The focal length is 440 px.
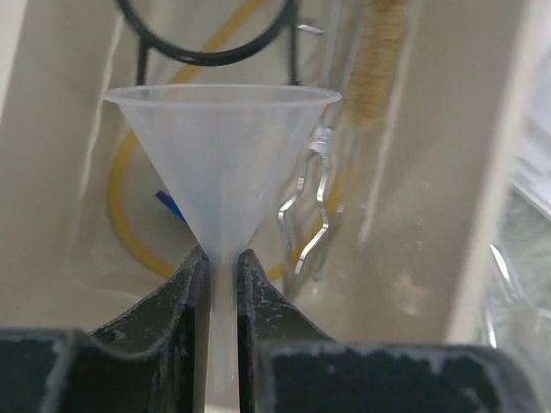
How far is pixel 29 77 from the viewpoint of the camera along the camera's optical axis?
17.5 cm

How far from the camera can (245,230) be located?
0.13 m

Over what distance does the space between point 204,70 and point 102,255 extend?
14.8 centimetres

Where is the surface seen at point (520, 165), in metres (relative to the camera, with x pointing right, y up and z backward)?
(0.177, 0.030, -0.329)

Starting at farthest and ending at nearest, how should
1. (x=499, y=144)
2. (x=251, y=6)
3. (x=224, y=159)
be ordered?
(x=251, y=6), (x=499, y=144), (x=224, y=159)

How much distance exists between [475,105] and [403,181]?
0.208 ft

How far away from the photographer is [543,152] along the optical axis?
0.33 metres

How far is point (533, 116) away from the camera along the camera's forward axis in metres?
0.33

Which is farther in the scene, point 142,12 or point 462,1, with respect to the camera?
point 142,12

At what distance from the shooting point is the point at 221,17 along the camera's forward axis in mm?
302

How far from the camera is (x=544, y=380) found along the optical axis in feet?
1.18

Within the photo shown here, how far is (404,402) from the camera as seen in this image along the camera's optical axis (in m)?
0.03

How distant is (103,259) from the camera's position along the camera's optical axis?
298 millimetres

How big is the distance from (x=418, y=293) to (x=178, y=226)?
0.17 meters

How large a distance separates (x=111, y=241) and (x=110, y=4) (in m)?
0.15

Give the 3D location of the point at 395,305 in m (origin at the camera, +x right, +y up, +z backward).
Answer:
(0.061, -0.051, -0.229)

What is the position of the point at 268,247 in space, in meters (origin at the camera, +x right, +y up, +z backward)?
(-0.005, -0.029, -0.316)

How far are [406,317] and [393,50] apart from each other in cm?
16.3

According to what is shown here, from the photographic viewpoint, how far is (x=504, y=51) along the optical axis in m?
0.19

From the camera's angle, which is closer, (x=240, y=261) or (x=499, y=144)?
(x=240, y=261)

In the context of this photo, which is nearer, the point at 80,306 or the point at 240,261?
the point at 240,261

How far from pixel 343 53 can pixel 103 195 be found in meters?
0.20

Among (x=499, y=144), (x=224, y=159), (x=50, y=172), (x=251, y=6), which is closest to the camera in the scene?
(x=224, y=159)
